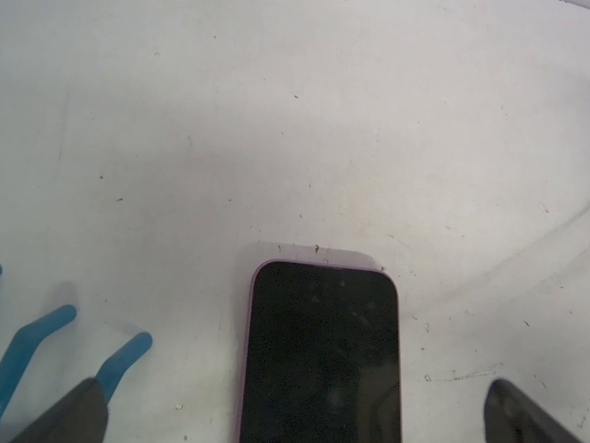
TCP advance needed to reach the purple-edged phone = 0.039 metres
lateral and vertical end effector move to the purple-edged phone = right: 0.010 metres, down: 0.064 metres
